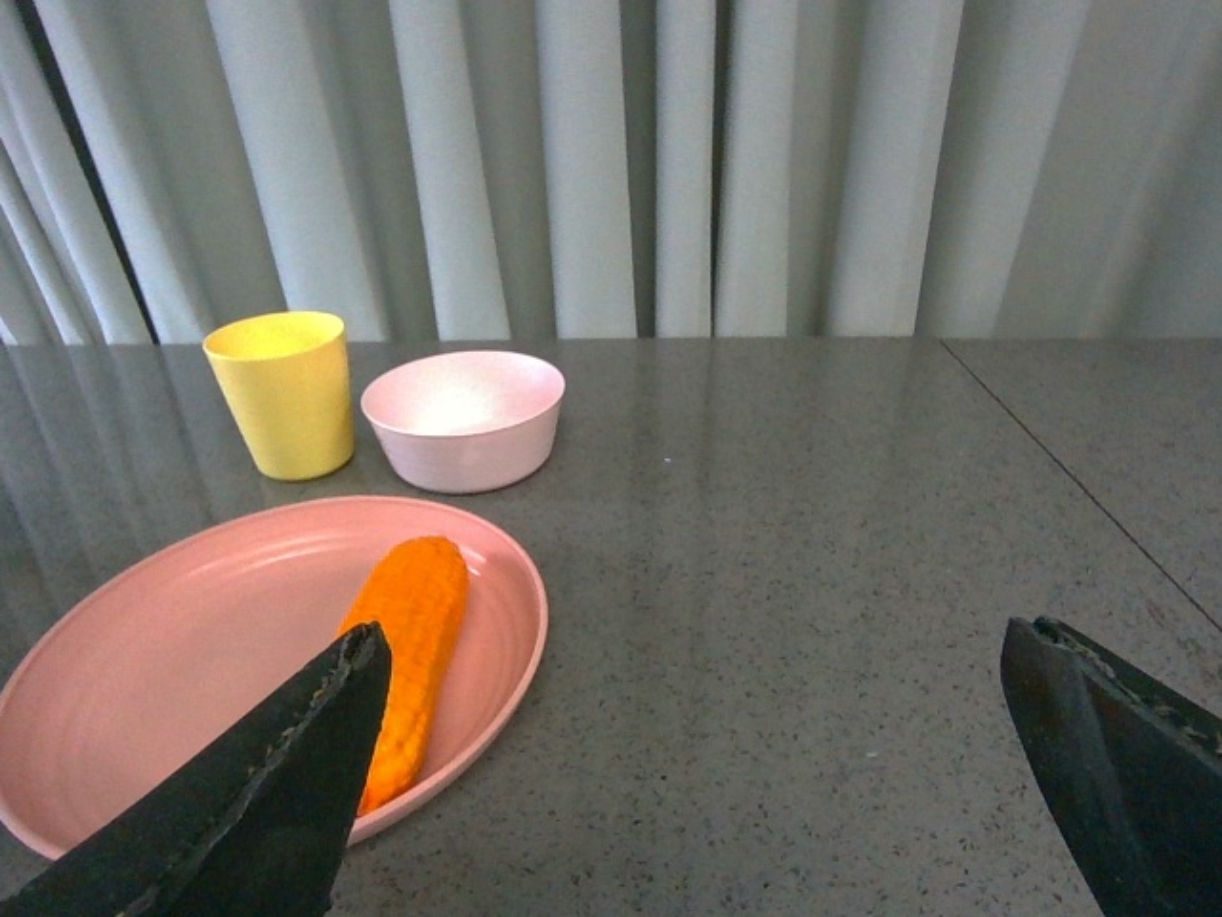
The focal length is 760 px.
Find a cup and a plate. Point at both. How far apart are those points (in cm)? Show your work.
Cup: at (281, 362), depth ≈ 40.4 cm
Plate: at (193, 635), depth ≈ 33.0 cm
Gap in the image plane ≈ 13.0 cm
Depth gap = 40.4 - 33.0 = 7.4 cm
Straight-line distance = √(gap in the image plane² + depth gap²) = √(13.0² + 7.4²) = 15.0 cm
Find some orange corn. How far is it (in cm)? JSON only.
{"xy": [413, 593], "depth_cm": 30.5}
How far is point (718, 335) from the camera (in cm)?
65.8
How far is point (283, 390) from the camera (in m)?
0.415
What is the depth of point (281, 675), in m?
0.311
